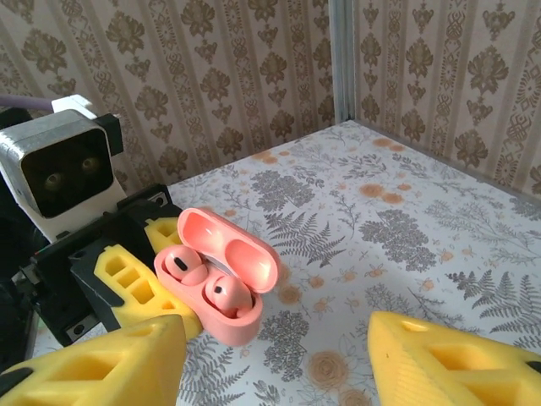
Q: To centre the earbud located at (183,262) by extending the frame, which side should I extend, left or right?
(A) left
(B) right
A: A
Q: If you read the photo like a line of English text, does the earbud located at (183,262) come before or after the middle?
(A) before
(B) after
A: A
